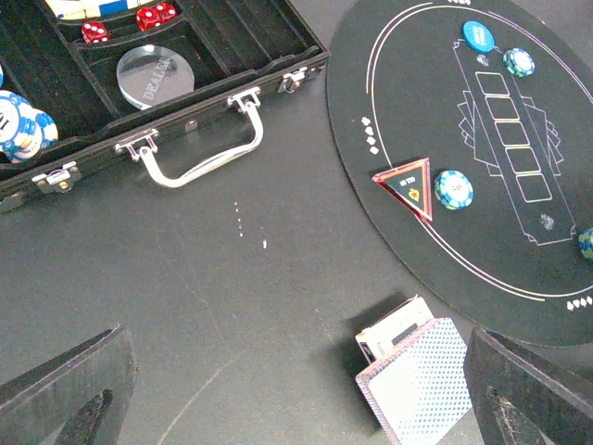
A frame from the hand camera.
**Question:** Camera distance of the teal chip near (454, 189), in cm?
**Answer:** about 36.5 centimetres

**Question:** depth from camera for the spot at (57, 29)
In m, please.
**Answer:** about 0.272 metres

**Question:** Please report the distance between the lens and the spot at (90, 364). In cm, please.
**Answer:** about 7.7 centimetres

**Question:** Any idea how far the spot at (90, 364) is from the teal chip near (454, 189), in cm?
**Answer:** about 35.8 centimetres

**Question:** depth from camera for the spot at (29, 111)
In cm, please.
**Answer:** about 23.8 centimetres

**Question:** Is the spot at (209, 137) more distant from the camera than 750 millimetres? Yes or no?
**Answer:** no

